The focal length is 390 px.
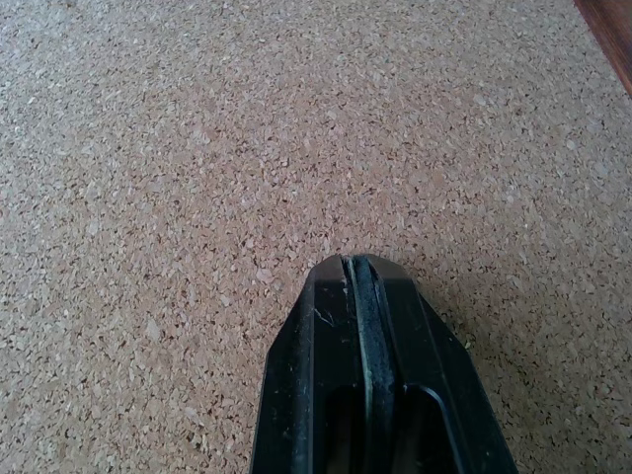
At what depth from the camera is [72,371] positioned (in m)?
0.10

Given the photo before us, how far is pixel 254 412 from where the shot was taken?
9.5cm

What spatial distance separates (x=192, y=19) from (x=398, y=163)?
0.10 metres

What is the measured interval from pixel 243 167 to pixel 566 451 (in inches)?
4.41

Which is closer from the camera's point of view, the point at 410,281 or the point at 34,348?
the point at 410,281

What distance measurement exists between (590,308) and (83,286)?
5.41 inches

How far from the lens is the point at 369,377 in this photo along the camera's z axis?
60 millimetres

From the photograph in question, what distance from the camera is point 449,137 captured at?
0.395 ft

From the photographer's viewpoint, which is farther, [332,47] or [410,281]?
[332,47]

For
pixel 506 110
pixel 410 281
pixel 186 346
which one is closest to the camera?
pixel 410 281

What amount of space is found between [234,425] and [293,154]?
0.08 metres

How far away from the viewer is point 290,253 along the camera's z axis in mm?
110

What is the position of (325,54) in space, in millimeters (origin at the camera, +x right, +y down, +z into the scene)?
(3, -65, 136)

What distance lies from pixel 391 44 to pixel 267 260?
0.09m

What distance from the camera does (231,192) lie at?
4.66 inches

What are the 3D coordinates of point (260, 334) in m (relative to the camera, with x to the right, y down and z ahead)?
(-0.015, 0.025, 0.102)

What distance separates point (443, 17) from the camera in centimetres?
13.9

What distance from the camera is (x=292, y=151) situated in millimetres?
122

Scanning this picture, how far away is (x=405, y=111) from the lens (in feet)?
0.41

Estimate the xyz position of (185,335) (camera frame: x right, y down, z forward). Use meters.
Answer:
(-0.035, 0.026, 0.103)

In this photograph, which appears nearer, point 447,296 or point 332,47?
point 447,296

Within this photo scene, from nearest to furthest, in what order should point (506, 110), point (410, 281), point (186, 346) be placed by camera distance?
1. point (410, 281)
2. point (186, 346)
3. point (506, 110)

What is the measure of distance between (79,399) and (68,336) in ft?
0.06
